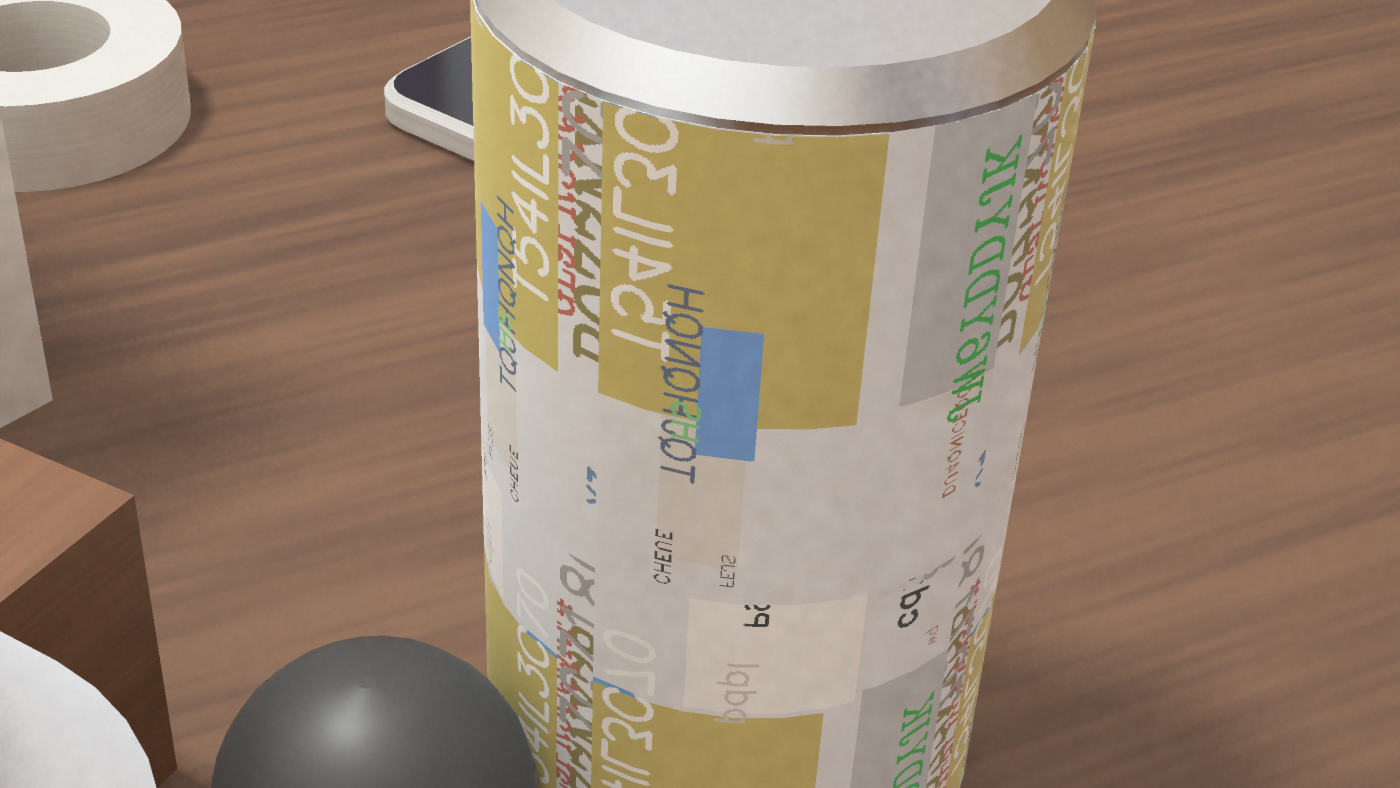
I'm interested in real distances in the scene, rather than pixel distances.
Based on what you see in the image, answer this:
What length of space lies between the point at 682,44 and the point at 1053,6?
3.9cm

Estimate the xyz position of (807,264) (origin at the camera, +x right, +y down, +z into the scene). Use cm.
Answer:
(1.0, -1.3, 19.6)

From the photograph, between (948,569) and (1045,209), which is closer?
(1045,209)

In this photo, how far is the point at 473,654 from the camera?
297 millimetres

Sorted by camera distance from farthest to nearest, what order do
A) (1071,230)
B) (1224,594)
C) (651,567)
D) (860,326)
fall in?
(1071,230) → (1224,594) → (651,567) → (860,326)

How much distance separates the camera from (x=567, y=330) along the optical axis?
8.26 inches

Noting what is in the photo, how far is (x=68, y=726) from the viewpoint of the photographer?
15.7cm

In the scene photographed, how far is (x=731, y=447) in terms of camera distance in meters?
0.209

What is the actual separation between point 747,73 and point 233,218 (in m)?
0.225

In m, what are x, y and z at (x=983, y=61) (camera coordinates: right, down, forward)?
(0.027, -0.032, 0.193)

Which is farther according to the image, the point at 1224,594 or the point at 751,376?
the point at 1224,594

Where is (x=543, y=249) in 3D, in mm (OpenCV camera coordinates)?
(-16, -15, 207)

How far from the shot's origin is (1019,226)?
0.206 meters

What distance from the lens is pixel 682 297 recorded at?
0.200 meters

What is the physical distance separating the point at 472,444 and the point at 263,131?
0.116 metres

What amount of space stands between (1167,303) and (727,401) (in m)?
0.196

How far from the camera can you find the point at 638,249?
19.8 centimetres

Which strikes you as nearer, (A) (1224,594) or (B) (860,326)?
(B) (860,326)

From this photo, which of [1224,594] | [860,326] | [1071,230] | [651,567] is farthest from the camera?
[1071,230]

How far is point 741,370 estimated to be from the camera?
0.667 feet

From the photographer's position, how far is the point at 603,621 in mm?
230

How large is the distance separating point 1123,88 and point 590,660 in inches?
10.32

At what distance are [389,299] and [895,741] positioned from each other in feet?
0.533
